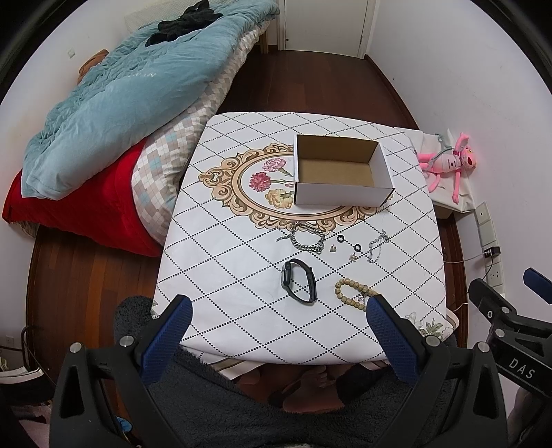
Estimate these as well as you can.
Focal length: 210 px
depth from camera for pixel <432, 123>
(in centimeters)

84.6 cm, roughly.

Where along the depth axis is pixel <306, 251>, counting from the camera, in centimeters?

The depth is 35.8 cm.

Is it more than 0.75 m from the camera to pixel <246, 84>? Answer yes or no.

yes

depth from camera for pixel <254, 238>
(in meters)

Its depth is about 0.368 m.

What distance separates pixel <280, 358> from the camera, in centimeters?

Its depth is about 29.3 cm.

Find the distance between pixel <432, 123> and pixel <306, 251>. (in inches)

It comes to 46.1 in.

